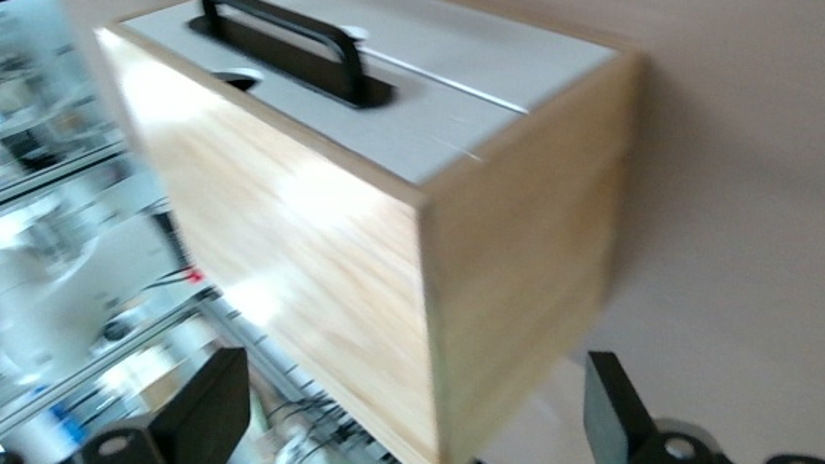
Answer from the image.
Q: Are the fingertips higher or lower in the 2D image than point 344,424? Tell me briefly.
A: The fingertips are higher in the 2D image.
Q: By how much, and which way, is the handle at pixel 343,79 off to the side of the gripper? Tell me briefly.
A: 55 mm to the left or so.
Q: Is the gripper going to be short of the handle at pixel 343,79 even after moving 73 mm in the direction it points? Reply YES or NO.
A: YES
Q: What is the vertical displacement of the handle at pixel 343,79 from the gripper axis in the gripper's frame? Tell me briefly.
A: You need 84 mm up.
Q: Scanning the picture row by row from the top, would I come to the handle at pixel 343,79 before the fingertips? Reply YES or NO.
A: YES.
